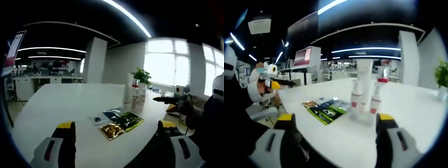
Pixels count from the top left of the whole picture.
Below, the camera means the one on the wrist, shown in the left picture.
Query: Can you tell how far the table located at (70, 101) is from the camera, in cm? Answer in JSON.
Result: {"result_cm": 37.5}
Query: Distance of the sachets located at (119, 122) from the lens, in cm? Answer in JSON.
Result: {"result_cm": 25.5}
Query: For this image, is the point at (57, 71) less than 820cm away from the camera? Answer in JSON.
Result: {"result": true}
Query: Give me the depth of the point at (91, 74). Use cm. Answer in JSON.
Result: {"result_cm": 297.4}
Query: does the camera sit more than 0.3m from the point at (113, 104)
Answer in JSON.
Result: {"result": true}
